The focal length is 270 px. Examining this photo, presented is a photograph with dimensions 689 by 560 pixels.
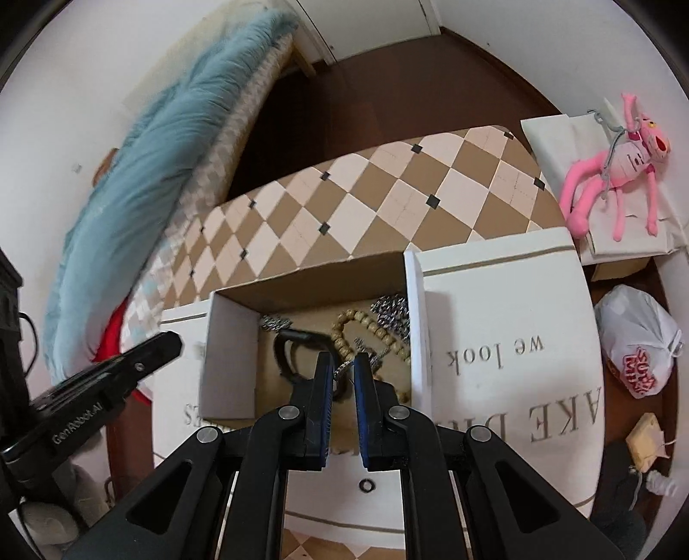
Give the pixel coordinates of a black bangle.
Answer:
(287,349)

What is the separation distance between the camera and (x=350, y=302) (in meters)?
0.239

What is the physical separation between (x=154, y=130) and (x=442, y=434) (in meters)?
0.718

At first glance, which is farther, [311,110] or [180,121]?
[311,110]

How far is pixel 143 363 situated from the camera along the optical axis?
12.3 centimetres

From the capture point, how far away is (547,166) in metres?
0.440

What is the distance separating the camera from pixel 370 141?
961mm

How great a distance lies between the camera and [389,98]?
1030mm

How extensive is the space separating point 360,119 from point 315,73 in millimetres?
992

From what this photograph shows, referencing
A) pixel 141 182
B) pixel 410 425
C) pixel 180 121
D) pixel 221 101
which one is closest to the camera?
pixel 410 425

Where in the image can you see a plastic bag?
[642,340]

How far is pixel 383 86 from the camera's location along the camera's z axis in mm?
1089

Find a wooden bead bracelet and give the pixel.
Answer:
[370, 328]

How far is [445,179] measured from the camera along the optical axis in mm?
245

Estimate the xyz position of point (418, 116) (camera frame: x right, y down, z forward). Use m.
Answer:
(0.320, -0.744, 0.910)

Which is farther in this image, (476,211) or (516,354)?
(476,211)

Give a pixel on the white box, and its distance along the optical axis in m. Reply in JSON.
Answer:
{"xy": [508, 328], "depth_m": 0.178}

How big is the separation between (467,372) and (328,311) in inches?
5.28

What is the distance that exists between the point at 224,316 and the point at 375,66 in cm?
179.6

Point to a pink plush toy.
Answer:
[620,164]

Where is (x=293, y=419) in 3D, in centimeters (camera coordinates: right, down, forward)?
(-1.4, 3.7, 7.0)

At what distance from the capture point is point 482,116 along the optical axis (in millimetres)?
785

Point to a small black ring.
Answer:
(367, 485)
